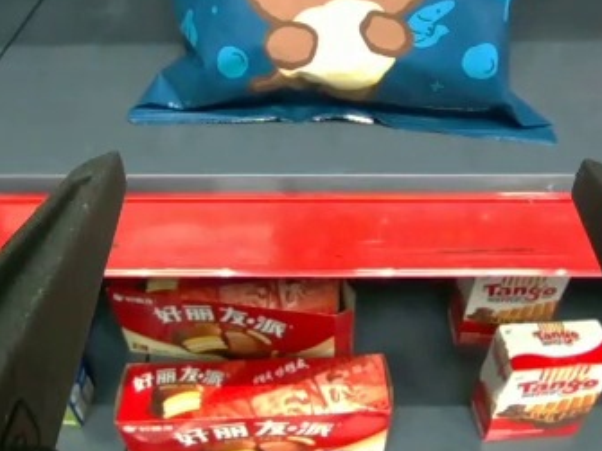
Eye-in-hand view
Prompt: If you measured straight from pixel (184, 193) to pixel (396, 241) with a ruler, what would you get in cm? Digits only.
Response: 10.2

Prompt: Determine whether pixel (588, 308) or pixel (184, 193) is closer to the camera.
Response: pixel (184, 193)

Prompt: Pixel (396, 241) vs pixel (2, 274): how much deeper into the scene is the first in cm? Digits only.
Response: 18.9

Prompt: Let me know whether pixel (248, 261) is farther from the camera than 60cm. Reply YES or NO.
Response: NO

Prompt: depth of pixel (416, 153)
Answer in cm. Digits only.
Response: 28.8

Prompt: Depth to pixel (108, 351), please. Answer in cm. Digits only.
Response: 69.2

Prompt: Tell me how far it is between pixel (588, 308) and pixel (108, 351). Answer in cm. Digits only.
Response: 55.2

